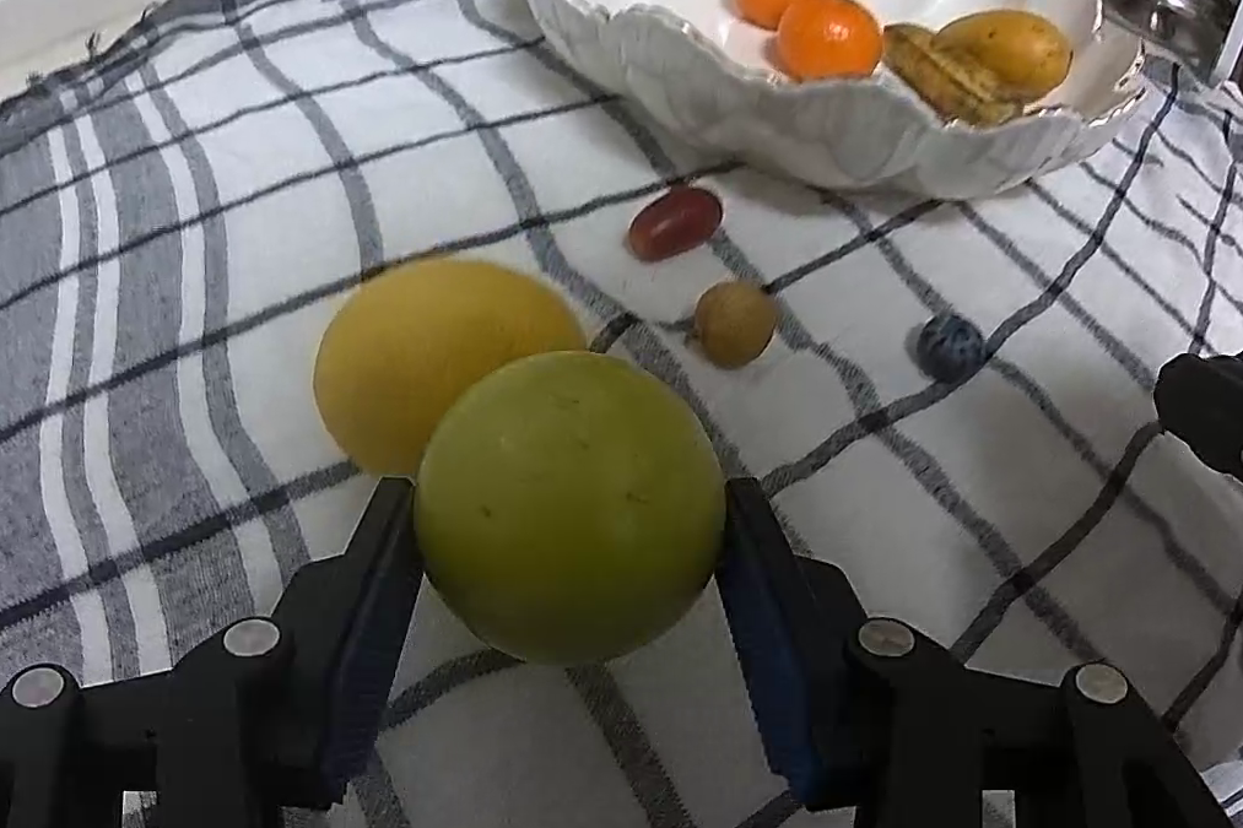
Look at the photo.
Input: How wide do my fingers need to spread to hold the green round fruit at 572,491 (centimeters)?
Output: I'd put it at 4.4 cm.
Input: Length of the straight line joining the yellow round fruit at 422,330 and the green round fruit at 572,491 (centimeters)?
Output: Estimated: 6.6 cm.
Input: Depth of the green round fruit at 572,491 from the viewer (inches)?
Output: Close to 3.7 in.
